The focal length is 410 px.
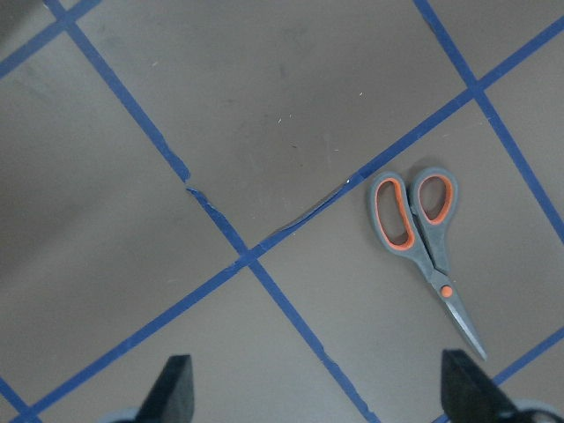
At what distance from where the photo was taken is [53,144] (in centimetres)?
32.8

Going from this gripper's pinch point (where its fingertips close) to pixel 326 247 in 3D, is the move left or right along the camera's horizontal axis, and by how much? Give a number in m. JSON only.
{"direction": "right", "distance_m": 0.025}

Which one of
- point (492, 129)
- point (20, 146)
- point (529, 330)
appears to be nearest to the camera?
point (20, 146)

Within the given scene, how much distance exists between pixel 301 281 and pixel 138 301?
0.141 metres

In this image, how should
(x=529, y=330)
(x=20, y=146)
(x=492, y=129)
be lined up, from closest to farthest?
(x=20, y=146) < (x=492, y=129) < (x=529, y=330)

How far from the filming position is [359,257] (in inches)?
14.08

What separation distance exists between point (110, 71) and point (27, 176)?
0.108 meters

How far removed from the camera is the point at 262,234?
349mm

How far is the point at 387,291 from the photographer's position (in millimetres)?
363

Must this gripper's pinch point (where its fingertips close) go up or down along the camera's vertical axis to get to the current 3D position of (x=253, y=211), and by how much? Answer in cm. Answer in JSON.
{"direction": "up", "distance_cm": 5.9}

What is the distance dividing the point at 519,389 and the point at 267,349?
24.3 centimetres

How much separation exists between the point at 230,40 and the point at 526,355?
1.266ft

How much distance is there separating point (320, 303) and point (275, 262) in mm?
55

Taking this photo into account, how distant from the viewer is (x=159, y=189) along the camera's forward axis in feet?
1.110

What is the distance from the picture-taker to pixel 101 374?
14.01 inches

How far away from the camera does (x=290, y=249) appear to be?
353 millimetres

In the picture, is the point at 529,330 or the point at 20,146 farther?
the point at 529,330

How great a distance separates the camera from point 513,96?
1.138 feet

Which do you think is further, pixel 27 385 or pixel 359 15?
pixel 27 385

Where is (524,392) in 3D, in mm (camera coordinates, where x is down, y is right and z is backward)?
(170, 229, -386)

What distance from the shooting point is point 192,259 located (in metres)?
0.348

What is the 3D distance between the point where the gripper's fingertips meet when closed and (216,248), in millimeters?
202

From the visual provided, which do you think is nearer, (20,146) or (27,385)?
(20,146)

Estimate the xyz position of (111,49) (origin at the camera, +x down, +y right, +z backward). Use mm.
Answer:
(-129, -135, -321)

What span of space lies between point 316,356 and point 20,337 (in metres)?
0.256

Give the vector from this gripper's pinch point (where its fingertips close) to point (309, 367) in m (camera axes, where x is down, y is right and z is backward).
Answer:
(0.082, 0.012, -0.208)

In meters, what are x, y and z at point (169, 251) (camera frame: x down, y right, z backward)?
(0.032, -0.096, -0.346)
